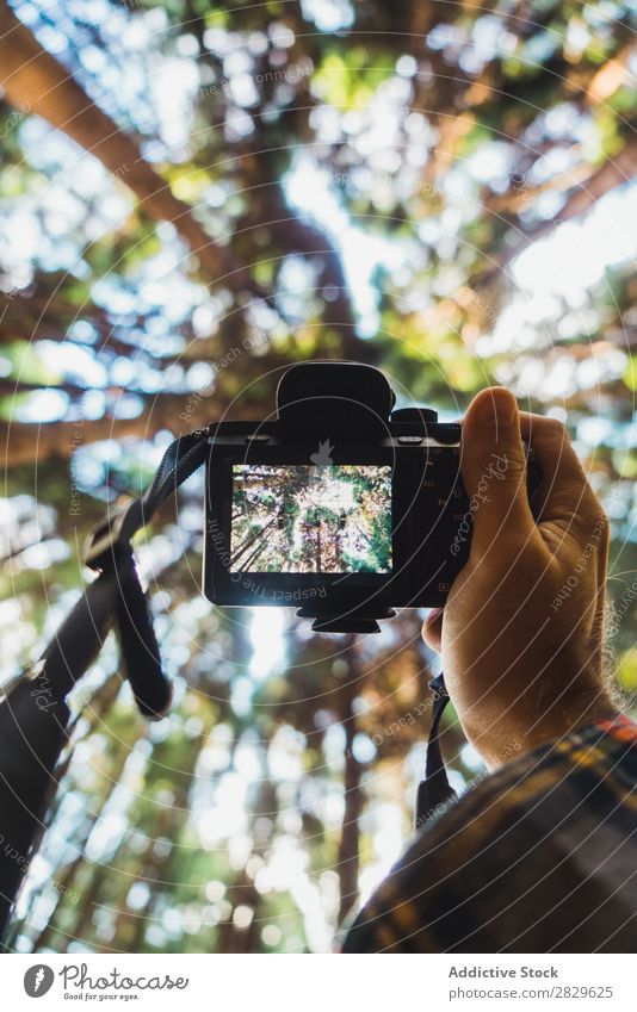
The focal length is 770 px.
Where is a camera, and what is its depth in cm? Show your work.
Location: (338, 502)
Edge pixels: (206, 523), (536, 471)
Span in the image = √((536 - 206)² + (523 - 471)²) = 334 px
Actual span ≈ 11.8 cm
Distance = focal length · actual span / span in the image = 770 · 11.8 / 334 = 27.2 cm
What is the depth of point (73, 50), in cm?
39.3
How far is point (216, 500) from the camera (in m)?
0.269
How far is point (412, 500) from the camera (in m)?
0.274
